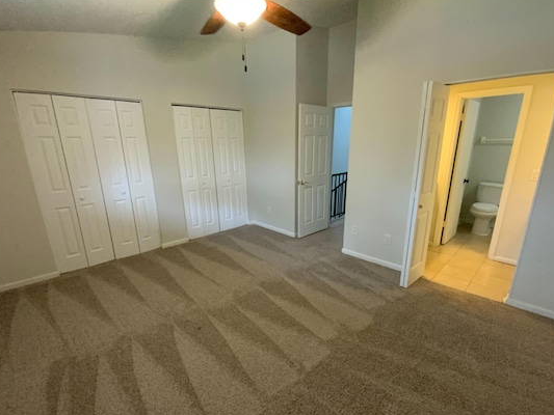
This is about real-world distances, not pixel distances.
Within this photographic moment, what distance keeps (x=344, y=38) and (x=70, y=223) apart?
4.19 m

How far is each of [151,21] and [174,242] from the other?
2676mm

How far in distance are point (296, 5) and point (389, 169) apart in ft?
6.42

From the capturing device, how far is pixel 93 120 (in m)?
3.16

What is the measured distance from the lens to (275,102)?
156 inches

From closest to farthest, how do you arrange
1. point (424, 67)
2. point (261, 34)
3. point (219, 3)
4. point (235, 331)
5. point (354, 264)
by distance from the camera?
point (219, 3)
point (235, 331)
point (424, 67)
point (354, 264)
point (261, 34)

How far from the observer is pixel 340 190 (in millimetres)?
5499

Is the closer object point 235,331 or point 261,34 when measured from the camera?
point 235,331

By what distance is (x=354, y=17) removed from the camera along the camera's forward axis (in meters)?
3.47

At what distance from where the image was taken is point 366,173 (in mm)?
3147

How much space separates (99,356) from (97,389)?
311 mm

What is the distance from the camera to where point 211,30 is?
90.3 inches

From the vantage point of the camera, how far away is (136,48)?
329 cm

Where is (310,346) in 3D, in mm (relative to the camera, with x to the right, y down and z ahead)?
(253, 1043, 1942)

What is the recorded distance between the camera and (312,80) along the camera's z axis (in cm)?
386

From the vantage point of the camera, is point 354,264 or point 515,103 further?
point 515,103

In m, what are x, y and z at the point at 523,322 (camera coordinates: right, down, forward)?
(2.07, 0.97, 2.13)

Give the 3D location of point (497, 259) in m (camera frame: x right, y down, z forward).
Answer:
(2.79, 0.67, 3.26)

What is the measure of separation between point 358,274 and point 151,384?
2193 millimetres

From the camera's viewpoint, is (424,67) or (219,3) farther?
(424,67)

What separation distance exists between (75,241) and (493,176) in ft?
20.2

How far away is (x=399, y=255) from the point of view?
3.03 metres

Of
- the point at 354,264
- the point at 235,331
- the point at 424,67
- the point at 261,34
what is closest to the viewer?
the point at 235,331
